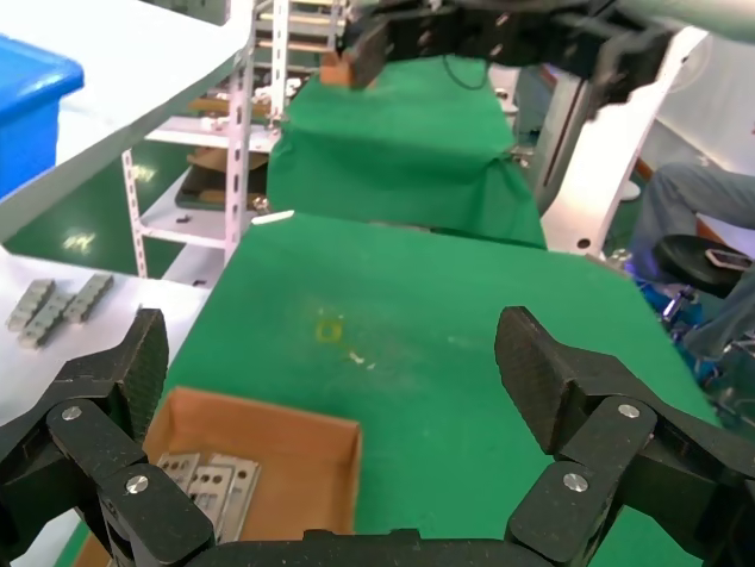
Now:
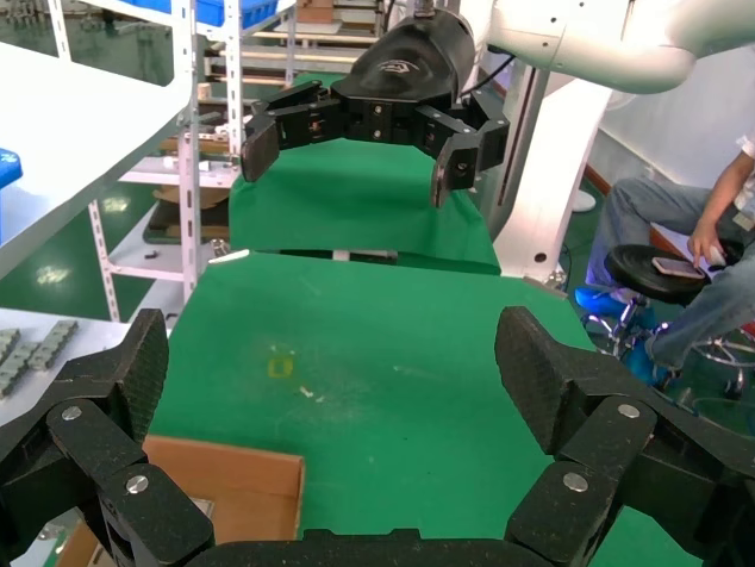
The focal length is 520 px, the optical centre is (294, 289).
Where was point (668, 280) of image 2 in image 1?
[719, 272]
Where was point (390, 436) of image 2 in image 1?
[446, 409]
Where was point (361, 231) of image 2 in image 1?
[405, 202]
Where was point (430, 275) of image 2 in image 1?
[485, 247]
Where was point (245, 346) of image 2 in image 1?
[292, 307]
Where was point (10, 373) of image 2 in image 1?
[44, 323]
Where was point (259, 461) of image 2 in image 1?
[311, 425]
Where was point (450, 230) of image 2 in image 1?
[497, 207]
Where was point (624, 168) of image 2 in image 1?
[674, 157]
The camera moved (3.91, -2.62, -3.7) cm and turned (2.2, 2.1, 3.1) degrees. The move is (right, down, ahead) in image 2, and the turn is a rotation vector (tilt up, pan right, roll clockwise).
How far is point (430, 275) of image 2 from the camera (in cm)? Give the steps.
Match in image 1: (485, 247)
Lens distortion: small
Without the rotation = (485, 247) rotated by (-2.2, -2.1, -3.1) degrees = (461, 258)
Shift in x = 461 − 430 = 31 px
Pixels from centre = 461 − 294 = 167 px
Depth = (focal length × move right − pixels from centre × move ahead) / shift = (520 × 3.91 − 167 × (-3.7)) / 31 = (2033.2 − (-617.9)) / 31 = 2651.1 / 31 = 85.5 cm
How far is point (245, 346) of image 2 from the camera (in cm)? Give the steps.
Match in image 1: (292, 307)
Lens distortion: small
Without the rotation = (292, 307) rotated by (-2.2, -2.1, -3.1) degrees = (274, 328)
Shift in x = 274 − 245 = 29 px
Pixels from centre = 274 − 294 = -20 px
Depth = (focal length × move right − pixels from centre × move ahead) / shift = (520 × 3.91 − (-20) × (-3.7)) / 29 = (2033.2 − 74) / 29 = 1959.2 / 29 = 67.6 cm
